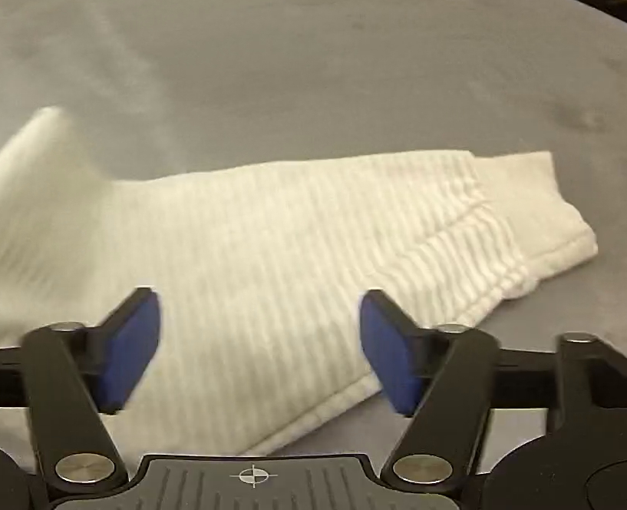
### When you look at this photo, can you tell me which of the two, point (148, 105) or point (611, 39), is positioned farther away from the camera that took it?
point (611, 39)

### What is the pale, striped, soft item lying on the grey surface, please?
A piece of clothing, seemingly a sleeve.

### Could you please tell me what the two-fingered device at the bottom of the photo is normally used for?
It is normally used for grasping and holding objects.

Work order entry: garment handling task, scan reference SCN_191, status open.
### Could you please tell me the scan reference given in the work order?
SCN_191

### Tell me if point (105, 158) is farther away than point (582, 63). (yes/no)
No

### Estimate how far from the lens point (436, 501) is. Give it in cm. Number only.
5.8

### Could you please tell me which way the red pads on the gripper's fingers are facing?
The pads are blue, not red.

